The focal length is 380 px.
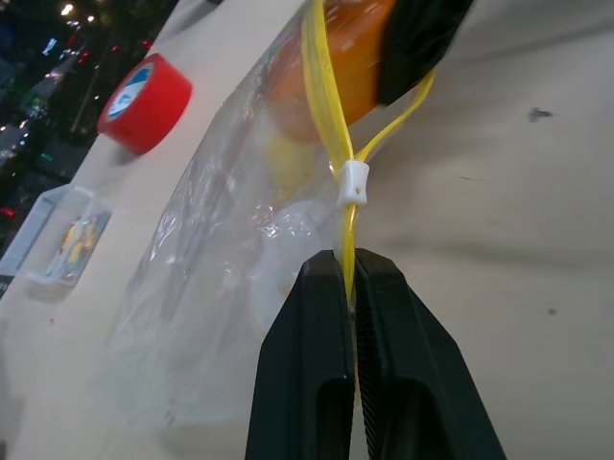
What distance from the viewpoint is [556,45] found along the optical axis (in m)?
0.154

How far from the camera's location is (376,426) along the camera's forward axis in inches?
2.61

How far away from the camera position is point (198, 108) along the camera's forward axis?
38.6cm

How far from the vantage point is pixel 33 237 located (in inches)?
16.92

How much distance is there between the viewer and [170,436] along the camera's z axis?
18.9cm

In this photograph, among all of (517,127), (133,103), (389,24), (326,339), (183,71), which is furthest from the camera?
(183,71)

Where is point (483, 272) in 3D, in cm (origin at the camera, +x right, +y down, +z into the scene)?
(6.2, 1.4, 13.2)

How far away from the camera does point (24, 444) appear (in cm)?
28.2

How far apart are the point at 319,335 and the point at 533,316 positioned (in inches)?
3.35

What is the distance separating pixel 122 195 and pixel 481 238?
14.96 inches

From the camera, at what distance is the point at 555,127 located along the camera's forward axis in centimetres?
13.9

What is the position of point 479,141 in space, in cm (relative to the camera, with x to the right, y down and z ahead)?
(7.2, -3.8, 15.7)

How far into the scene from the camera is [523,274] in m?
0.123

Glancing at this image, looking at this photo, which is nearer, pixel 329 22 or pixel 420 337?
pixel 420 337

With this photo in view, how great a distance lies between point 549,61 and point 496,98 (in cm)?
2.3

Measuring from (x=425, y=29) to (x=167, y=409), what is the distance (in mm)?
209

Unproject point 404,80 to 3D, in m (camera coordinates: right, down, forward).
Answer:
(0.036, -0.055, 0.137)

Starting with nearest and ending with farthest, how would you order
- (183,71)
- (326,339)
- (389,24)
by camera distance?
(326,339) < (389,24) < (183,71)

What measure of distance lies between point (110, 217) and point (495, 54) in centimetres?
37.6

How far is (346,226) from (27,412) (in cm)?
34.9

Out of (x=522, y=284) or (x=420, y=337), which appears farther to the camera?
(x=522, y=284)

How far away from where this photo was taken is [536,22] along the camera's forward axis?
0.544 feet

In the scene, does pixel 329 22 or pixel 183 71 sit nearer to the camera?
pixel 329 22
